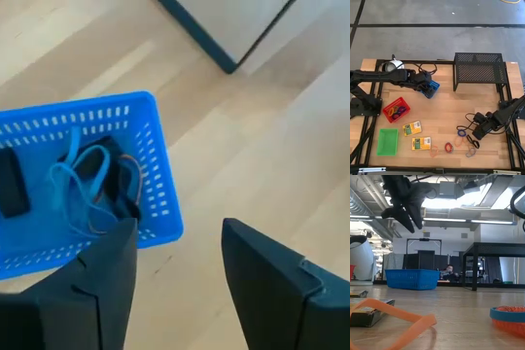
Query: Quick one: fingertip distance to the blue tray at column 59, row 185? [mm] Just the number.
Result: 163
